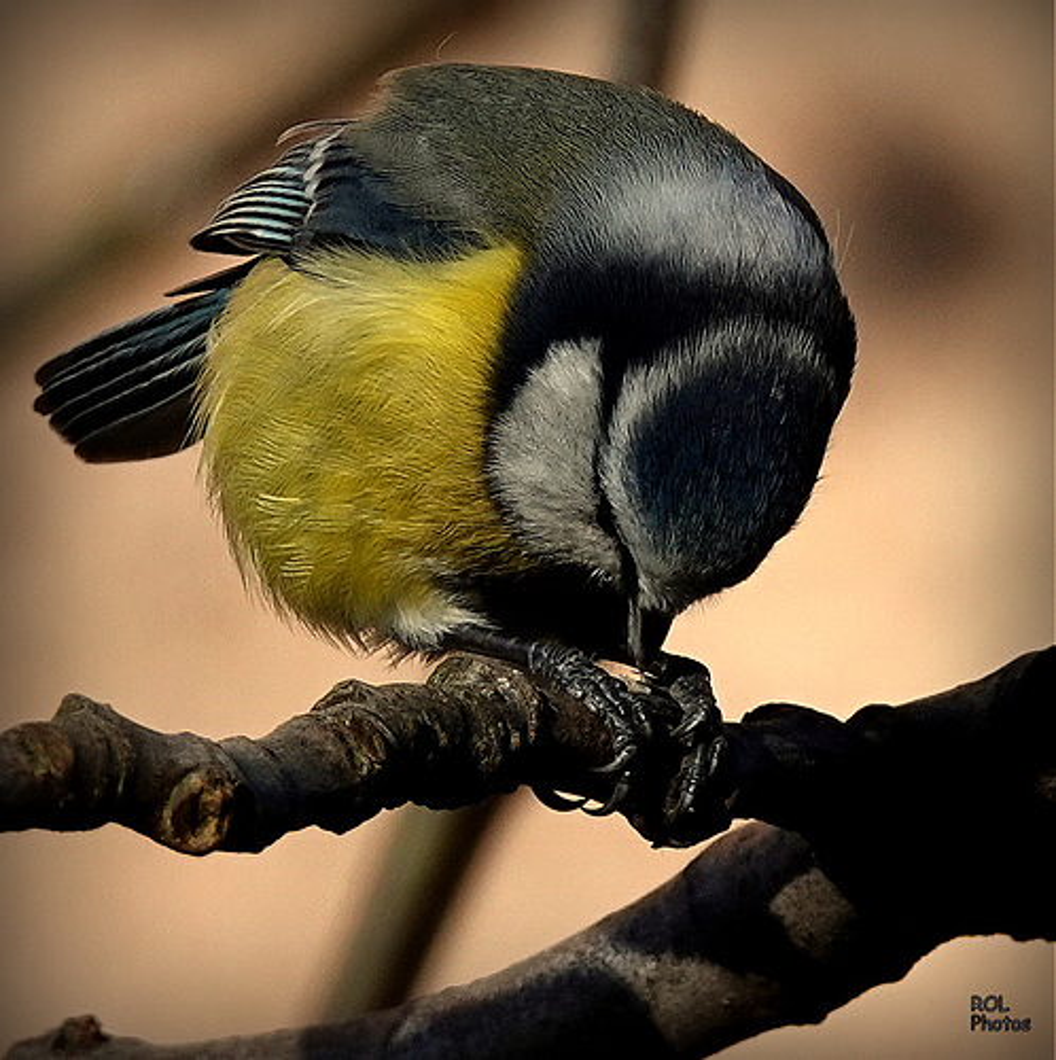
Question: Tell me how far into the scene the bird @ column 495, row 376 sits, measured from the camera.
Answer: It's roughly 23.7 centimeters from the lens.

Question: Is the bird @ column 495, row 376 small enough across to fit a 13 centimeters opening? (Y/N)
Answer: Y

